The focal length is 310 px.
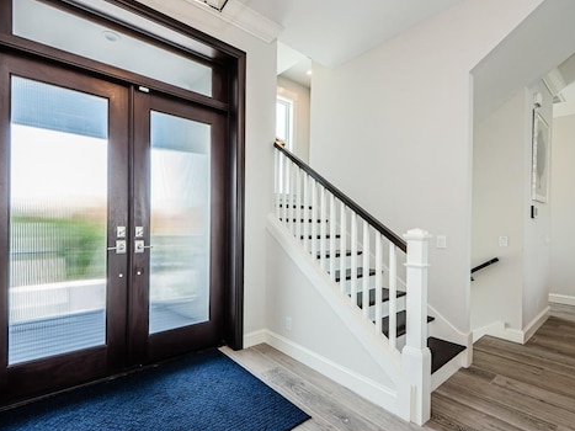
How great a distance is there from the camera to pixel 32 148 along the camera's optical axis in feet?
6.01

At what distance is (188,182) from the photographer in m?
2.62

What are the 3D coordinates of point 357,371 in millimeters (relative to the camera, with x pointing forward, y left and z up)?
(2271, -486, -1129)

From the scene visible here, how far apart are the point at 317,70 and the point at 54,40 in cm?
303

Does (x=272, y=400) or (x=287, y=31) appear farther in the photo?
(x=287, y=31)

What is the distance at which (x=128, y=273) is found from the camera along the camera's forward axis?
2231 mm

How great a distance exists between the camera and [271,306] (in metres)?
2.98

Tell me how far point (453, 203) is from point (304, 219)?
132 centimetres

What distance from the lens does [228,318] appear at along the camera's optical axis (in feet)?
9.30

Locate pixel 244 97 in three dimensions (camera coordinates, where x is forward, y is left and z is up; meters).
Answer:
(2.87, 0.43, 1.09)

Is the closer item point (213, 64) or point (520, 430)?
point (520, 430)

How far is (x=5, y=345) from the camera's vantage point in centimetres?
171

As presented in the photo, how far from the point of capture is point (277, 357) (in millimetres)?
2708

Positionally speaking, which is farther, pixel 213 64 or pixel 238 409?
pixel 213 64

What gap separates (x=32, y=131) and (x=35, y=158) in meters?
0.18

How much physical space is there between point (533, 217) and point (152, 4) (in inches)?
178

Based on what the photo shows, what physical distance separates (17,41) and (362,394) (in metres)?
3.23

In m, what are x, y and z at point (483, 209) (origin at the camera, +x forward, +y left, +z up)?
(3.95, -2.27, 0.06)

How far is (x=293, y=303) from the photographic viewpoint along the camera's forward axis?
2754 mm

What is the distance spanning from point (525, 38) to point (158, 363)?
415cm

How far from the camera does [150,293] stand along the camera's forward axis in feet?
7.77
